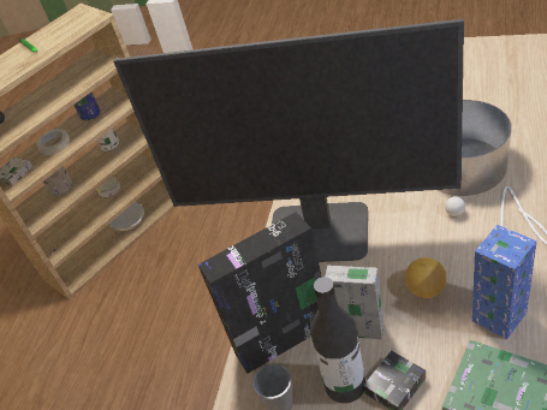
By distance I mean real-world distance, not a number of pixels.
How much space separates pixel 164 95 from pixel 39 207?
119.4 centimetres

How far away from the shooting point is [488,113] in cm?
155.5

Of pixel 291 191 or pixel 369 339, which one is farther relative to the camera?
pixel 291 191

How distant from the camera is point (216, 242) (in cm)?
248.6

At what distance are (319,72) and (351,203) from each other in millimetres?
425

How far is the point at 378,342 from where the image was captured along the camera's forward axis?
1.29m

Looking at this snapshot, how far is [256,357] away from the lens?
1275 mm

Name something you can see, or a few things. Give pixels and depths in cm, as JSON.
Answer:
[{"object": "book", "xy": [519, 399], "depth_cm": 113.2}, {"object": "cup", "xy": [272, 386], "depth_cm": 123.2}]

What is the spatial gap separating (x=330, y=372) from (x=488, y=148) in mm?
742

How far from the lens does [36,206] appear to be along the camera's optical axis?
2296 millimetres

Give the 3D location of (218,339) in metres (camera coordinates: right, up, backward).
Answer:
(-0.180, -0.437, -2.177)

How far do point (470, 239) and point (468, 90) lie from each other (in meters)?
0.52

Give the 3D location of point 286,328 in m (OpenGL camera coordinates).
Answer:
(0.025, -0.234, -1.269)

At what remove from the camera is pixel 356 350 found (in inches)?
44.20

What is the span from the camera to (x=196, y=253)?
2.47 metres

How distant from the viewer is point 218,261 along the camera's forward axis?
3.692 ft

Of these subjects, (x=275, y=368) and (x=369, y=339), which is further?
(x=369, y=339)
